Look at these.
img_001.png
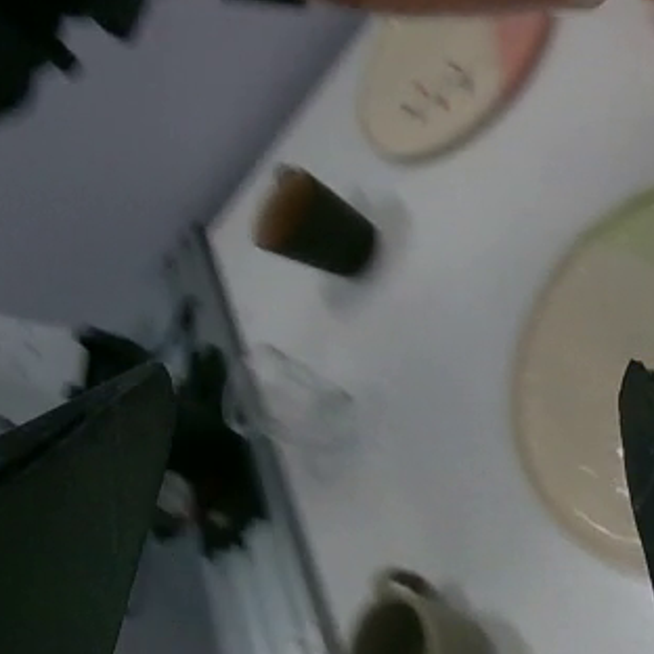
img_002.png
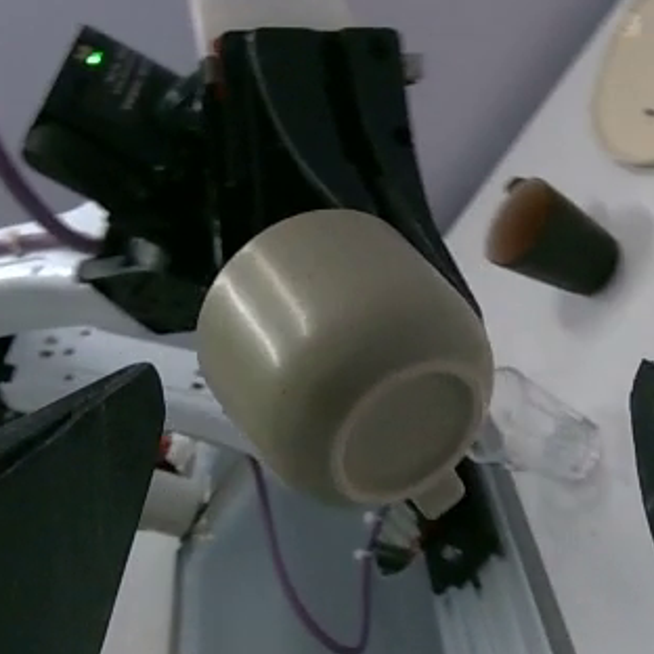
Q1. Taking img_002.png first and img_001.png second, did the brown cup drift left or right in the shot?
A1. left

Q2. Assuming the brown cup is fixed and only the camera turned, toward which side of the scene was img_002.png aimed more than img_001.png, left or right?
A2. left

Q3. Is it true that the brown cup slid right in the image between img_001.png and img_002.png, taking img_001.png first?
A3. yes

